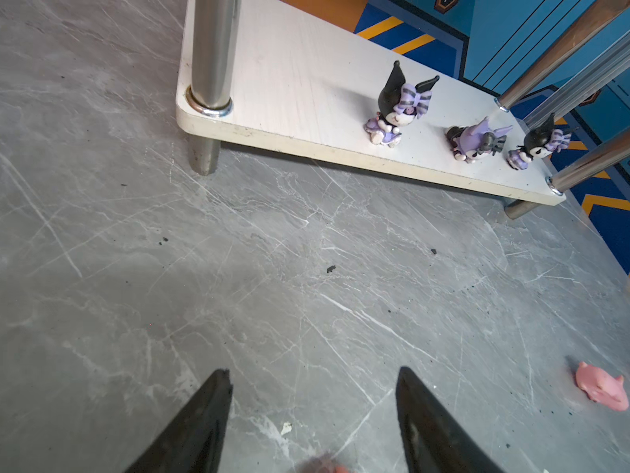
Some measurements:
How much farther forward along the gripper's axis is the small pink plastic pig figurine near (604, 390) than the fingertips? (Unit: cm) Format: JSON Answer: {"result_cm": 12}
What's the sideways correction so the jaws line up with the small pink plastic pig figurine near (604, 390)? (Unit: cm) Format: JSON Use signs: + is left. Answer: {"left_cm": -32}
